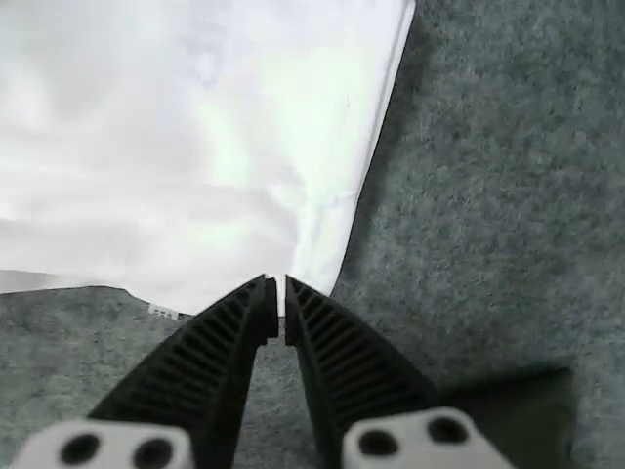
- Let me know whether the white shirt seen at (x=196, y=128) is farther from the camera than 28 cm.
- No.
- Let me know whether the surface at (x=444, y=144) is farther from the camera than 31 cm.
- No.
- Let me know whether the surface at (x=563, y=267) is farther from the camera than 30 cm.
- No.
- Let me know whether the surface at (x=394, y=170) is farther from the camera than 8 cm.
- Yes.
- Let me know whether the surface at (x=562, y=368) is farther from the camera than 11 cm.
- Yes.
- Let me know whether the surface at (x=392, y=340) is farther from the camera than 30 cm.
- No.
